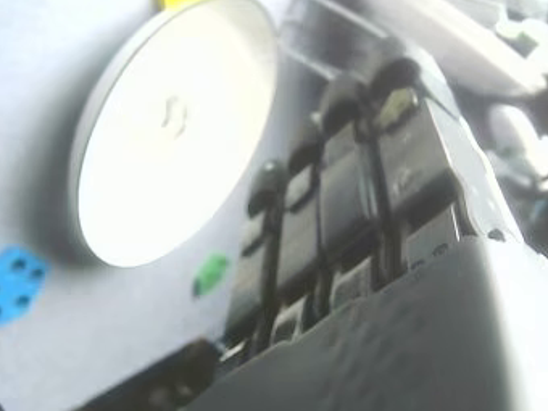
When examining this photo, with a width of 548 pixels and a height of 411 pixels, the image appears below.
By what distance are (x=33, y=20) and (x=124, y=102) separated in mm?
72

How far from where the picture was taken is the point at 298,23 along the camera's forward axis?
1.507 ft

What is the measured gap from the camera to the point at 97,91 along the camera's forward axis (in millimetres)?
269

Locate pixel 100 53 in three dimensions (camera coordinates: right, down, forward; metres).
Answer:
(-0.091, -0.079, 0.282)

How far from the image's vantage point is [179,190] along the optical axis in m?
0.398

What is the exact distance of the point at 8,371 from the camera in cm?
33.7

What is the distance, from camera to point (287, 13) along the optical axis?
1.432ft

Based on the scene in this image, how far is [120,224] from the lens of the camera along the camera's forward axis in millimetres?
339

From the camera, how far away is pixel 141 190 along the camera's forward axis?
14.03 inches

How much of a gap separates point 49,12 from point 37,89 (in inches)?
1.43

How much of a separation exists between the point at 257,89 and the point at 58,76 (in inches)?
7.01

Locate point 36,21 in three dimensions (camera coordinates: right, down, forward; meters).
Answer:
(-0.106, -0.081, 0.240)

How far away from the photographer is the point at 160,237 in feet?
1.268

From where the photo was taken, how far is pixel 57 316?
1.153 ft

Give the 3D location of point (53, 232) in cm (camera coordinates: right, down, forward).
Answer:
(-13.1, 1.6, 31.2)
